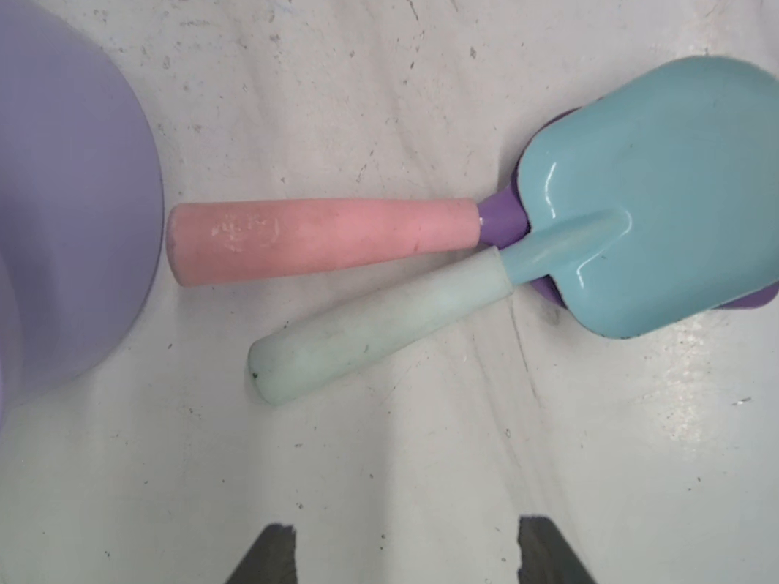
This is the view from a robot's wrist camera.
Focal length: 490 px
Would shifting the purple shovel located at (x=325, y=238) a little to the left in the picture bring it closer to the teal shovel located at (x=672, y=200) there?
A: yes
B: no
B

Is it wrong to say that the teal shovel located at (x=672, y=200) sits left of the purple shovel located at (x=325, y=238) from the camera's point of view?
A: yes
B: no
A

